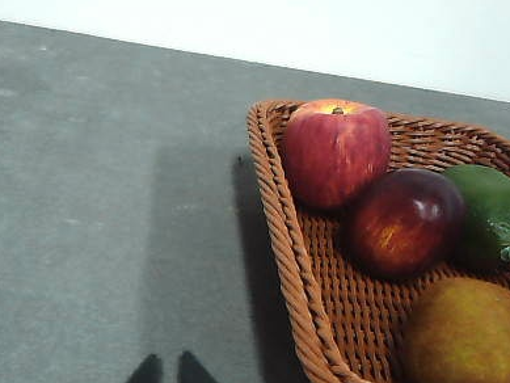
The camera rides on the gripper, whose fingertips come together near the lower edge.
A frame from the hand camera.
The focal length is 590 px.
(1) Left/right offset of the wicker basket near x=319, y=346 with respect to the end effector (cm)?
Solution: 5.3cm to the right.
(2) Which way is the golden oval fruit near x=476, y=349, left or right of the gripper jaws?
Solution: My answer: right.
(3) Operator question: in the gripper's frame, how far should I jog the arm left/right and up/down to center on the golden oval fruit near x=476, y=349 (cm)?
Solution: It's 13.0cm to the right and 6.8cm down in the gripper's frame.
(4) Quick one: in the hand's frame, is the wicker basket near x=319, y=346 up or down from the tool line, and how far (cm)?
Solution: It's 4.5cm down.
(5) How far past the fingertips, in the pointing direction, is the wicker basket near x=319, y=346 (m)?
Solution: 0.082m from the fingertips.
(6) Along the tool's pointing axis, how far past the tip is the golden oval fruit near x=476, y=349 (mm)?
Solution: 117mm.
